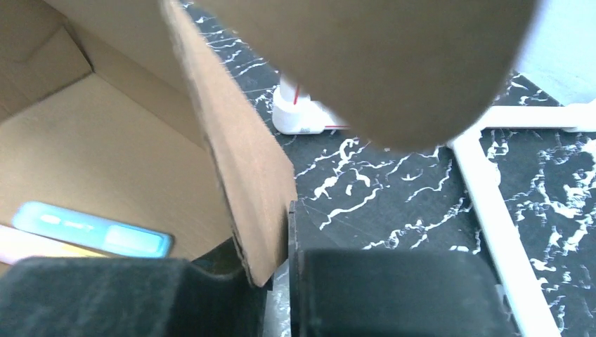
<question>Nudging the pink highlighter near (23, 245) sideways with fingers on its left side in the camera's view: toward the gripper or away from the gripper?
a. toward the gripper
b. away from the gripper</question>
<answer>a.</answer>
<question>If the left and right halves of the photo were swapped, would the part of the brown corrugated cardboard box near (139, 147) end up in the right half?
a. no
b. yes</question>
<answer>b.</answer>
